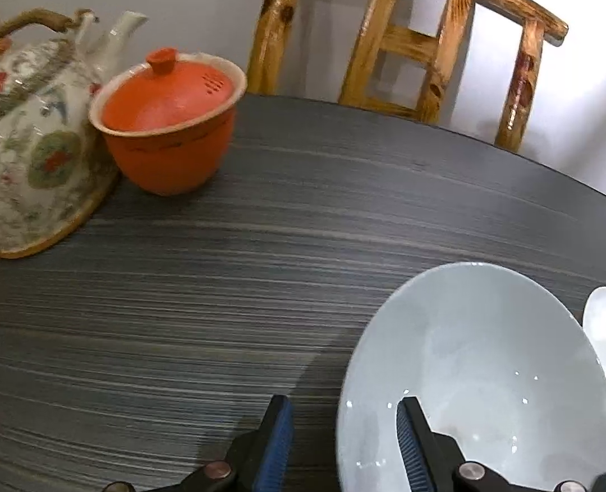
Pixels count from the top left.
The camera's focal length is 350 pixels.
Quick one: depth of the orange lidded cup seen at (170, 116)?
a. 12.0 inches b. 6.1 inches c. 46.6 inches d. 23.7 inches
b. 6.1 inches
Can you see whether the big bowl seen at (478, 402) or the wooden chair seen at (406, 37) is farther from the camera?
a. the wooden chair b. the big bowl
a. the wooden chair
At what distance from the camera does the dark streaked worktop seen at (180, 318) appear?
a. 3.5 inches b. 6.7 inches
b. 6.7 inches
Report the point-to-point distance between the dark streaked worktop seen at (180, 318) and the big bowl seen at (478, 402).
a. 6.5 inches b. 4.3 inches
a. 6.5 inches
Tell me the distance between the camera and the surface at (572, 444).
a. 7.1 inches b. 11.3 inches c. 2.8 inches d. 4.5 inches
d. 4.5 inches
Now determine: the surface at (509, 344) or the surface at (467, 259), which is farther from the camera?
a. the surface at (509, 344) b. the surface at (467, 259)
b. the surface at (467, 259)
